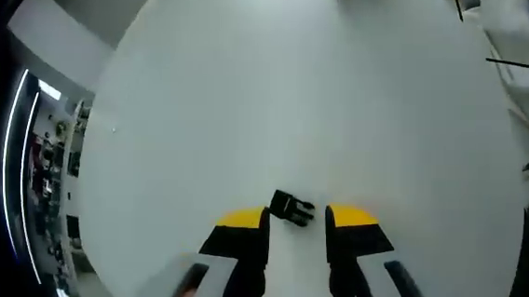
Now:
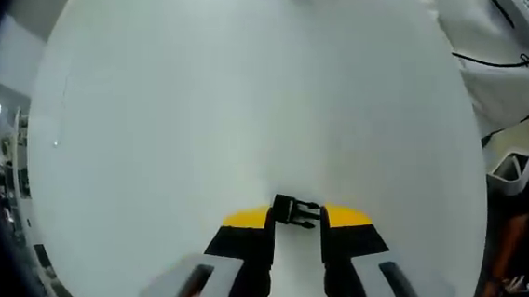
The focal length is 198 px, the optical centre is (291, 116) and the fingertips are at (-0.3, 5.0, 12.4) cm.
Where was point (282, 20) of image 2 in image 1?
[321, 29]
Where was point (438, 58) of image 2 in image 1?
[471, 63]
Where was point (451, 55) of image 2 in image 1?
[487, 60]
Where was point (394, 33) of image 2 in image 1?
[426, 39]
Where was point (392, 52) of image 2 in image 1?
[422, 57]
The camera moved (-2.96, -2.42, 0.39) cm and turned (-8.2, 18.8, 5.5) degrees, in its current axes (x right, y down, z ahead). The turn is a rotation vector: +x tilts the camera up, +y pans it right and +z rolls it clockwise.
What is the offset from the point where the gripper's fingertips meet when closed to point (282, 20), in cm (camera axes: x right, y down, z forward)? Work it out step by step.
In image 1: (321, 29)
Lens distortion: too large to triangulate
Depth by eye ≈ 16.4 cm
Right of the camera ≈ -0.8 cm
Down from the camera ≈ -8.8 cm
Offset = (right, down, depth) - fingertips = (-0.8, -8.8, 16.4) - (-0.3, 5.0, 12.4) = (-0.5, -13.8, 4.0) cm
Between the fingers? no
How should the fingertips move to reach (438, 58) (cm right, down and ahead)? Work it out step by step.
In image 1: (471, 63)
Lens distortion: too large to triangulate
Depth by eye ≈ 15.1 cm
Right of the camera ≈ 14.7 cm
Down from the camera ≈ -5.8 cm
Offset = (right, down, depth) - fingertips = (14.7, -5.8, 15.1) - (-0.3, 5.0, 12.4) = (15.0, -10.8, 2.7) cm
Between the fingers? no
